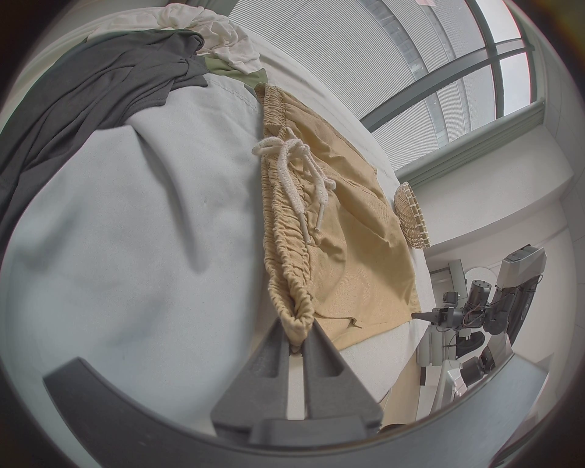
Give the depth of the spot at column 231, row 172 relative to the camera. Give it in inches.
About 4.6 inches.
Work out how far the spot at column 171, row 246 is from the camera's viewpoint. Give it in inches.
About 2.9 inches.
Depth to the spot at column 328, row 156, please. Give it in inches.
About 8.4 inches.
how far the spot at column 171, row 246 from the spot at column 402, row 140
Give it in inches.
About 72.9 inches.
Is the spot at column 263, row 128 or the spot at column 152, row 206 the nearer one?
The spot at column 152, row 206.
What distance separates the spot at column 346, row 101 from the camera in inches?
About 39.7 inches.
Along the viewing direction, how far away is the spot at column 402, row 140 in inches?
About 47.4 inches.
